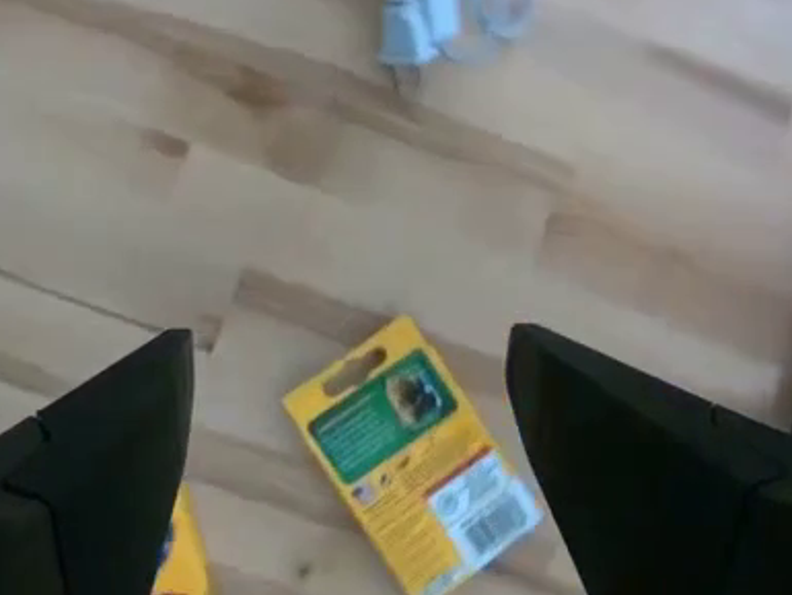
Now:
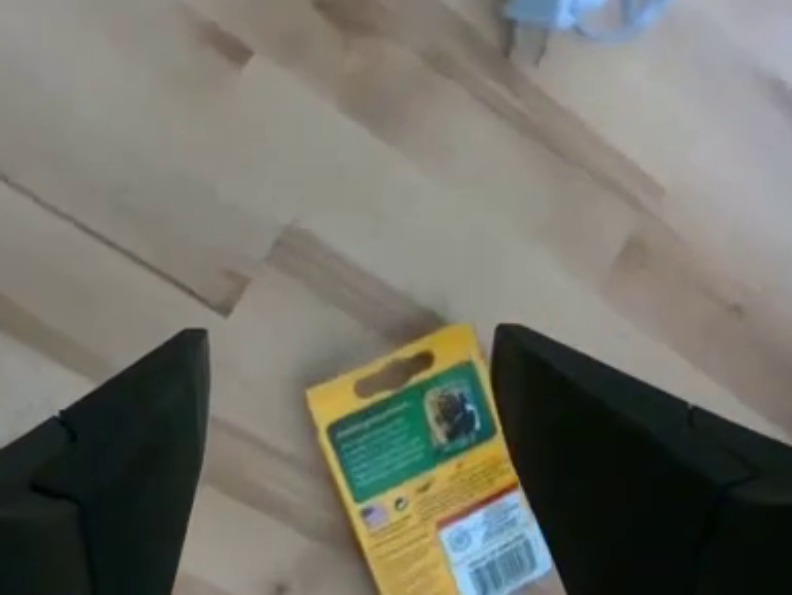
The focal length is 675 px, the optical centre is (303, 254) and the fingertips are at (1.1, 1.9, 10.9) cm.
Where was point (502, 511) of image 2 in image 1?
[482, 474]
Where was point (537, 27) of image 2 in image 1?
[408, 66]
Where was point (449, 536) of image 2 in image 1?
[437, 502]
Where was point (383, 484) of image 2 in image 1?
[367, 466]
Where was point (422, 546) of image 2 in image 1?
[414, 514]
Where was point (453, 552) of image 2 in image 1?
[444, 516]
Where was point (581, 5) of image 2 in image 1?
[439, 39]
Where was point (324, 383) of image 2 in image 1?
[296, 389]
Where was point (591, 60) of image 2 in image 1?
[474, 75]
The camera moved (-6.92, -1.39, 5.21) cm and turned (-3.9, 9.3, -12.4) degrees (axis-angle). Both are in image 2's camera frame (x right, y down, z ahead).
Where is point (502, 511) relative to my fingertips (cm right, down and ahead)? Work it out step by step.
Match in image 1: (482, 474)
Lens distortion: small
Without the rotation = (482, 474) rotated by (3.9, -9.3, 12.4) degrees = (323, 440)
Disparity in x = 323 − 502 = -179 px
Pixels from centre = 323 − 303 = 20 px
Depth = (focal length × move right − pixels from centre × move ahead) ÷ disparity = (675 × (-6.92) − 20 × 5.21) ÷ (-179) = (-4671 − 104.2) ÷ (-179) = -4775.2 ÷ (-179) = 26.7 cm
Right of the camera = (x − centre x) × depth ÷ focal length = (502 − 303) × 26.7 ÷ 675 = 7.9 cm
Down from the camera = (y − centre y) × depth ÷ focal length = (511 − 254) × 26.7 ÷ 675 = 10.2 cm
From the fingertips = (right, down, depth) − fingertips = (7.9, 10.2, 26.7) − (1.1, 1.9, 10.9) = (6.8, 8.3, 15.8) cm
Between the fingers? no
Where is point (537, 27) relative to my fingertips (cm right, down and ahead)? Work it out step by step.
Match in image 1: (408, 66)
Lens distortion: small
Without the rotation = (408, 66) rotated by (3.9, -9.3, 12.4) degrees = (342, 35)
Disparity in x = 342 − 537 = -195 px
Pixels from centre = 342 − 303 = 39 px
Depth = (focal length × move right − pixels from centre × move ahead) ÷ disparity = (675 × (-6.92) − 39 × 5.21) ÷ (-195) = (-4671 − 203.19) ÷ (-195) = -4874.19 ÷ (-195) = 25.0 cm
Right of the camera = (x − centre x) × depth ÷ focal length = (537 − 303) × 25.0 ÷ 675 = 8.7 cm
Down from the camera = (y − centre y) × depth ÷ focal length = (27 − 254) × 25.0 ÷ 675 = -8.4 cm
From the fingertips = (right, down, depth) − fingertips = (8.7, -8.4, 25.0) − (1.1, 1.9, 10.9) = (7.6, -10.3, 14.1) cm
Between the fingers? no
